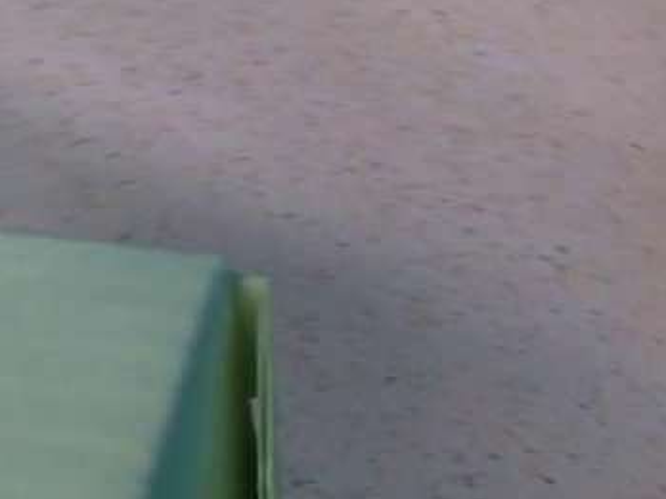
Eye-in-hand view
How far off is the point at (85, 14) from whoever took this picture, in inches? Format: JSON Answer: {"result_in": 13.5}
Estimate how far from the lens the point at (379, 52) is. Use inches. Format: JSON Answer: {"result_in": 13.7}
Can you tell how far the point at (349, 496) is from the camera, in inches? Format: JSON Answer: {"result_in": 9.5}
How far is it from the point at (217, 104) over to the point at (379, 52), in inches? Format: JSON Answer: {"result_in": 3.1}
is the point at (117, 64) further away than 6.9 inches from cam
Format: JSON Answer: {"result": true}
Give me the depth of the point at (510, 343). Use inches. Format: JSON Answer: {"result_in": 10.9}
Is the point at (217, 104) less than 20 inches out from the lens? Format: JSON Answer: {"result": true}
